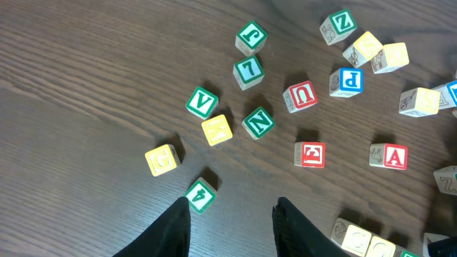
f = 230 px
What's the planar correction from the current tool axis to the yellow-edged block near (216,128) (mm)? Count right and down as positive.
-16, 51
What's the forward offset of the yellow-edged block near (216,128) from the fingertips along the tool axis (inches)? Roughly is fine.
7
